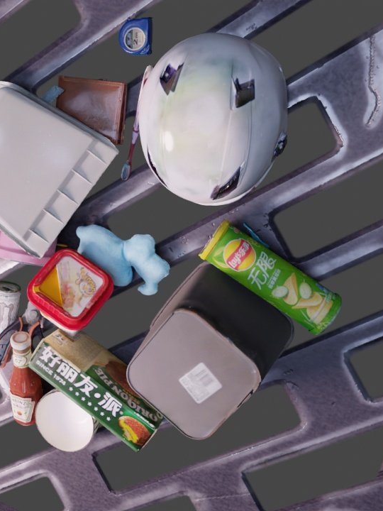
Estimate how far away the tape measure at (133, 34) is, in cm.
101.6
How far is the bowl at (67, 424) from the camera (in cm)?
117.8
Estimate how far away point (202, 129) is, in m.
0.88
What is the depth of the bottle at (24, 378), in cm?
115.8
